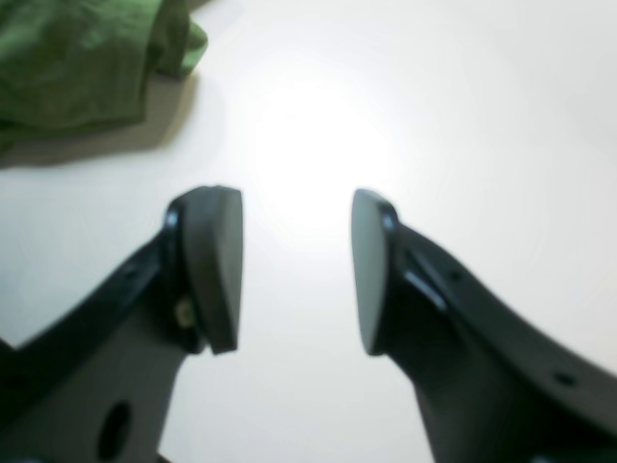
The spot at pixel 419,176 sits 25.1 centimetres from the camera.
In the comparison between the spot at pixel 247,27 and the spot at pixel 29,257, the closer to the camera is the spot at pixel 29,257.
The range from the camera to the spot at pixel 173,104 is 29.8 centimetres.
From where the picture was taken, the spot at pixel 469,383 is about 6.6 centimetres away.
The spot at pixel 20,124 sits 29.3 centimetres from the camera.
